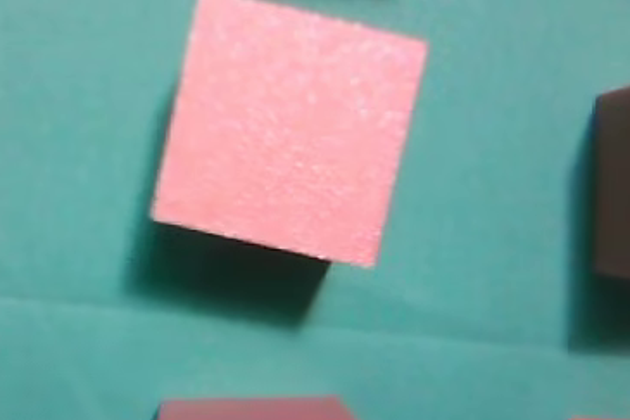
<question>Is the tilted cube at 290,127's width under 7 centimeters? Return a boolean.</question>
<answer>True</answer>
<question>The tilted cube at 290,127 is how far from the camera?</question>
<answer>Relative to the camera, the tilted cube at 290,127 sits at a depth of 4.4 inches.</answer>
